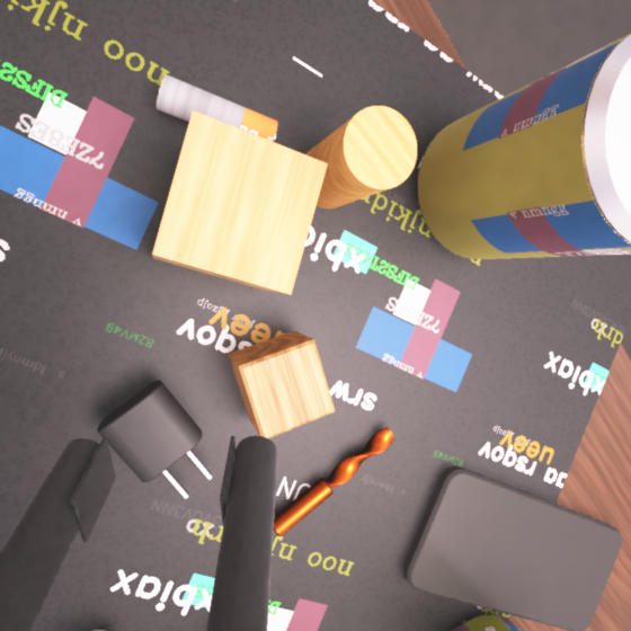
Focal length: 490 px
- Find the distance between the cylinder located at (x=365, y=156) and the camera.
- Approximately 17.8 cm
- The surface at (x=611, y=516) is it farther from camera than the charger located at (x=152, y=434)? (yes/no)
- Yes
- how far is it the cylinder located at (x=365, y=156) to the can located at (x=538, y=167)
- Approximately 6.0 cm
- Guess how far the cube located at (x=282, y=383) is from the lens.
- Approximately 20.3 cm
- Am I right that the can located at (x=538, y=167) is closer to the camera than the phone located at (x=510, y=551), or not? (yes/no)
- Yes
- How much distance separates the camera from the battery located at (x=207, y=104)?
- Approximately 20.3 cm
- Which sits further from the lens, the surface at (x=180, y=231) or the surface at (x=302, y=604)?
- The surface at (x=302, y=604)
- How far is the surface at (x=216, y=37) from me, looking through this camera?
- Approximately 21.5 cm
